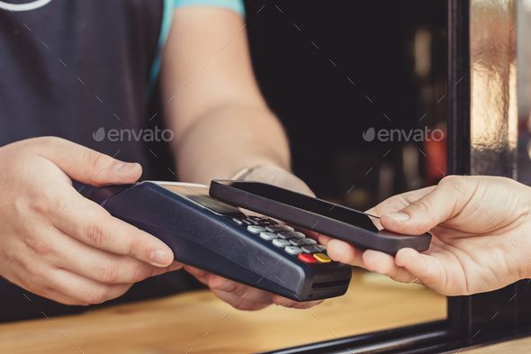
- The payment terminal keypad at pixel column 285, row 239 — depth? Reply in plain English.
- Looking through the camera, the payment terminal keypad at pixel column 285, row 239 is about 614 mm away.
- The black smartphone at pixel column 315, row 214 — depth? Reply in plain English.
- Looking through the camera, the black smartphone at pixel column 315, row 214 is about 581 mm away.
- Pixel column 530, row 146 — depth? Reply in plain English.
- Looking through the camera, pixel column 530, row 146 is about 776 mm away.
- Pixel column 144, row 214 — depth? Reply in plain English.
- Looking through the camera, pixel column 144, row 214 is about 624 mm away.
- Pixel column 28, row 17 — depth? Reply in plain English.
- Looking through the camera, pixel column 28, row 17 is about 875 mm away.
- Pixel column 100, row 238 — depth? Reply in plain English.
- Looking through the camera, pixel column 100, row 238 is about 637 mm away.
